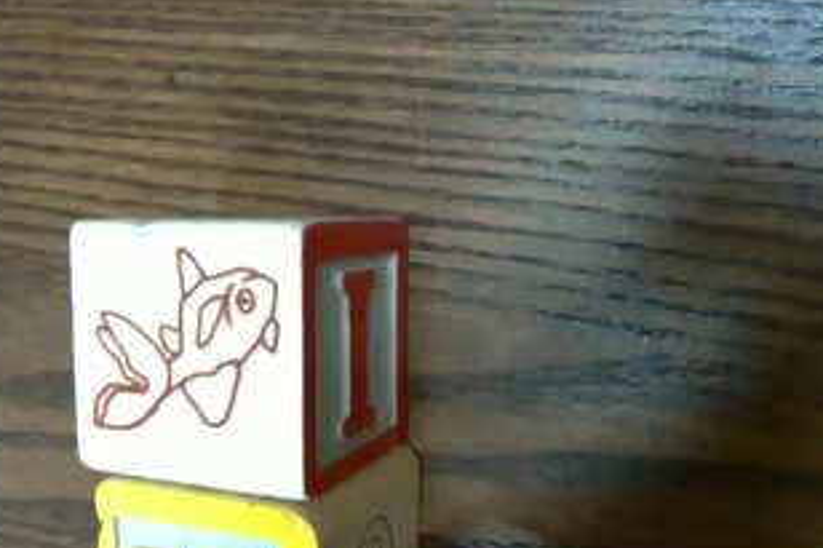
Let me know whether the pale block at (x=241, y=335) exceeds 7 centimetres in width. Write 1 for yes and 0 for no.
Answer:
0
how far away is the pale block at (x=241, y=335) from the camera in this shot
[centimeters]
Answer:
9.1
